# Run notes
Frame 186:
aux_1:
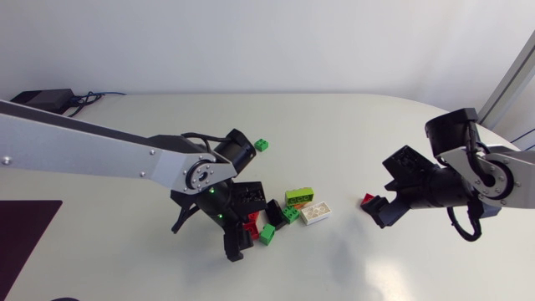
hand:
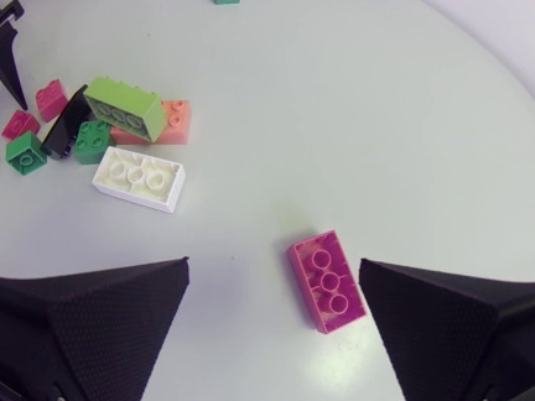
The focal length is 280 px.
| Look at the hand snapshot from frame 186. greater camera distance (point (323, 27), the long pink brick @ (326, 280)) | point (323, 27) |
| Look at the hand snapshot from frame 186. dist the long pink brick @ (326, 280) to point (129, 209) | 15 cm |
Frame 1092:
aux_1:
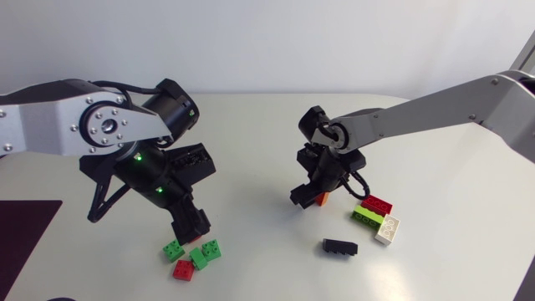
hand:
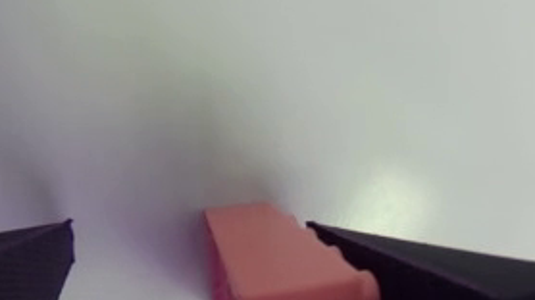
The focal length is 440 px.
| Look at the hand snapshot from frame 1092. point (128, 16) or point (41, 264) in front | point (41, 264) |
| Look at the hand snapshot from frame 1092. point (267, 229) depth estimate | 10 cm |
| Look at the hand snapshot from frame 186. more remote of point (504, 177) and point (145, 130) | point (504, 177) |
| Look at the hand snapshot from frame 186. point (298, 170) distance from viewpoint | 22 cm |
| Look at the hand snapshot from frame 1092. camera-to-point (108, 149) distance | 11 cm |
